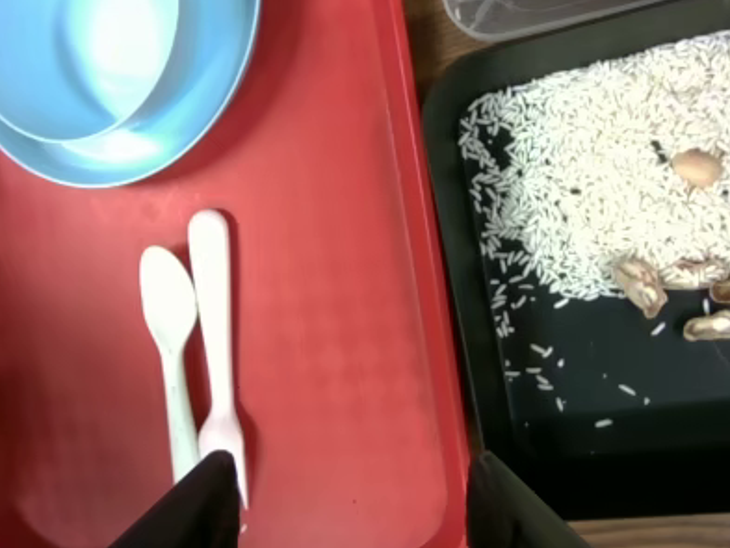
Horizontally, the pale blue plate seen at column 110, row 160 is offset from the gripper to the left.
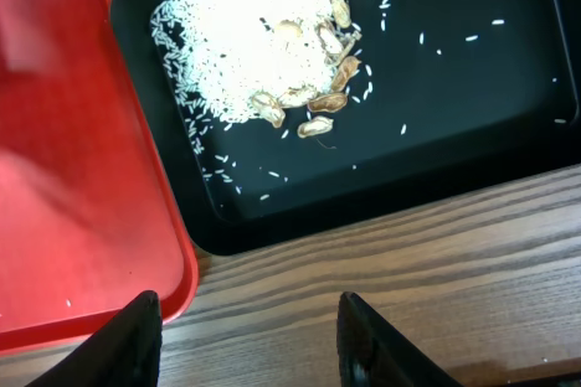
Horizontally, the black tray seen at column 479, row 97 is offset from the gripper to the right.
